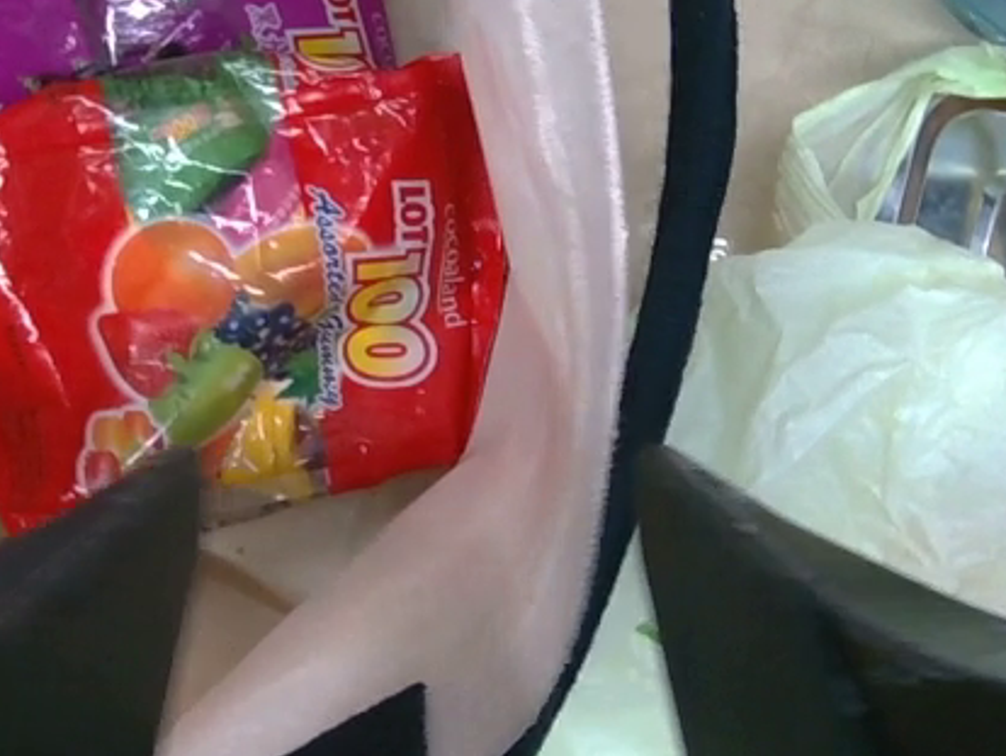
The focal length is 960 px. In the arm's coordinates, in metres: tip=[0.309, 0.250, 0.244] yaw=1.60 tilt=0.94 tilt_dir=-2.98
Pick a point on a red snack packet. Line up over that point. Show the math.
Red snack packet: pixel (229, 258)
Where the gripper would land: (525, 422)
Offset right in the image ≈ -0.075 m
Offset up in the image ≈ 0.049 m
Image right, in the arm's axes = (cos(yaw), sin(yaw)) = (cos(1.60), sin(1.60)) = (-0.029, 1.000)
Image up, in the arm's axes = (-sin(yaw), cos(yaw)) = (-1.000, -0.029)
Move = offset right × image right + offset up × image up = -0.075 × (-0.029, 1.000) + 0.049 × (-1.000, -0.029) = (-0.047, -0.076) m
Goal = tip + move = (0.309, 0.250) + (-0.047, -0.076) = (0.262, 0.174) m
Distance to move = √((-0.047)² + (-0.076)²) = 0.089 m
Already lined up (within 0.02 m)? 0.089 ≥ 0.02, so no
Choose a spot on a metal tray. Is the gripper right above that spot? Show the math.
Metal tray: pixel (970, 185)
Where the gripper would land: (525, 422)
Offset right in the image ≈ 0.162 m
Offset up in the image ≈ 0.087 m
Image right, in the arm's axes = (cos(yaw), sin(yaw)) = (cos(1.60), sin(1.60)) = (-0.029, 1.000)
Image up, in the arm's axes = (-sin(yaw), cos(yaw)) = (-1.000, -0.029)
Move = offset right × image right + offset up × image up = 0.162 × (-0.029, 1.000) + 0.087 × (-1.000, -0.029) = (-0.092, 0.159) m
Goal = tip + move = (0.309, 0.250) + (-0.092, 0.159) = (0.217, 0.409) m
Distance to move = √((-0.092)² + 0.159²) = 0.184 m
Lined up (within 0.02 m)? 0.184 ≥ 0.02, so no
